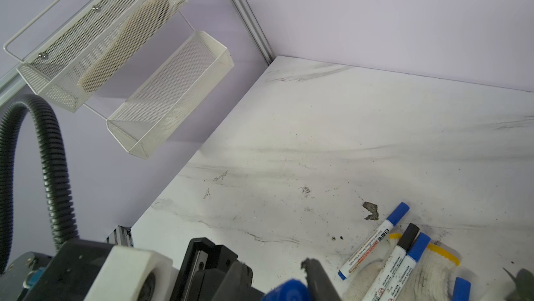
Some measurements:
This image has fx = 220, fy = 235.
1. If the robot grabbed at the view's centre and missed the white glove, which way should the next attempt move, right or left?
right
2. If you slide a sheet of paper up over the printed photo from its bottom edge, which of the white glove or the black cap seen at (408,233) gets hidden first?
the white glove
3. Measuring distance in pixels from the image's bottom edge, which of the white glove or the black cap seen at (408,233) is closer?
the white glove
